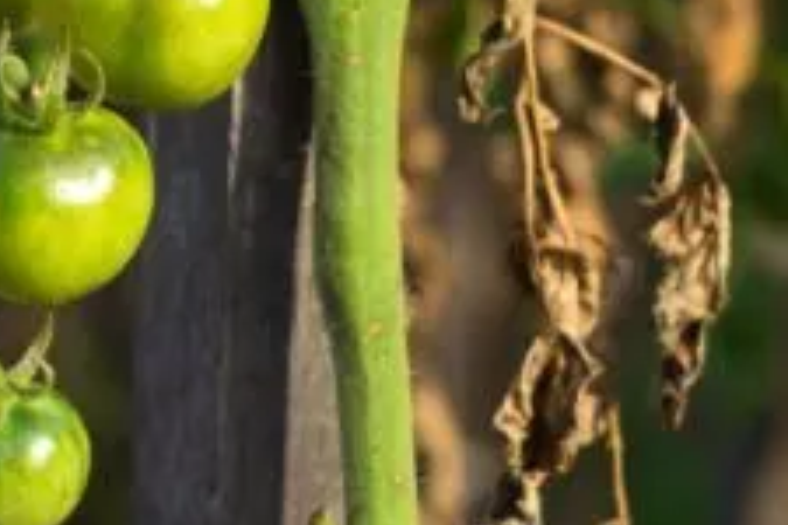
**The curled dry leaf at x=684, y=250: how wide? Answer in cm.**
1.8cm

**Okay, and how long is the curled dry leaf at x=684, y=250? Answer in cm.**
7.7cm

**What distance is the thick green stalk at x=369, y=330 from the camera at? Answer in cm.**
105.8cm

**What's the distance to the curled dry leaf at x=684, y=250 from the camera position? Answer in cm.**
109.9cm

